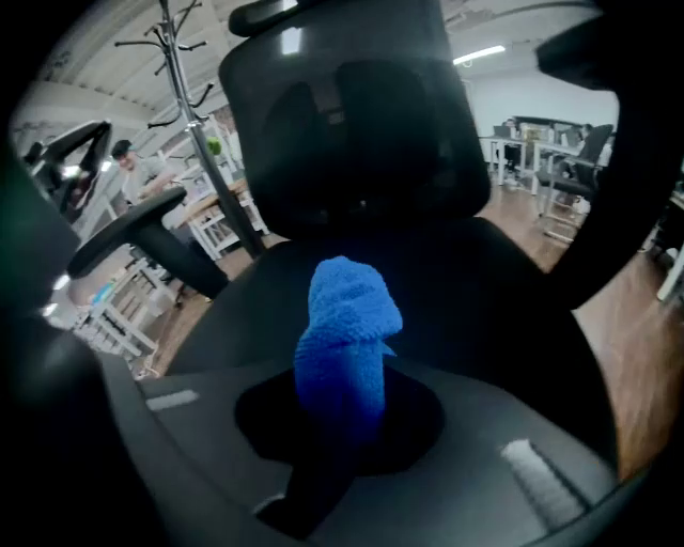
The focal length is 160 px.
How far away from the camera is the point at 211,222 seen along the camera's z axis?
7.213ft

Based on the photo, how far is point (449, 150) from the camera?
0.632 ft

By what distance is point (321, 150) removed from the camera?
231 mm

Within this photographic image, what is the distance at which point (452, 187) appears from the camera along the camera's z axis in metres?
0.230

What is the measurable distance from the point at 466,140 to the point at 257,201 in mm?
407

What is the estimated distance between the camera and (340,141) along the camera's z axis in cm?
21.9

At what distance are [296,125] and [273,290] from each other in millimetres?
279

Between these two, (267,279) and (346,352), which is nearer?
(346,352)

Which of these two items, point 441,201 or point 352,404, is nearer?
point 352,404

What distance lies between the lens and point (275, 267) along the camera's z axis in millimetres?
284

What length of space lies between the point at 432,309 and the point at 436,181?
0.218 meters

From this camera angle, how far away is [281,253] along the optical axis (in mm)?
323

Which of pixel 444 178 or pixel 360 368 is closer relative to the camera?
pixel 360 368

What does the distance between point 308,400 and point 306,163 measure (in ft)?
1.034

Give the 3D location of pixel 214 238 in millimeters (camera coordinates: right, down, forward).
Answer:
(-2287, -560, 2354)

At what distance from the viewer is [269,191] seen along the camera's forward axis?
29.2 cm

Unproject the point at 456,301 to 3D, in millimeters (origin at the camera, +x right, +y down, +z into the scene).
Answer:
(122, 34, 154)
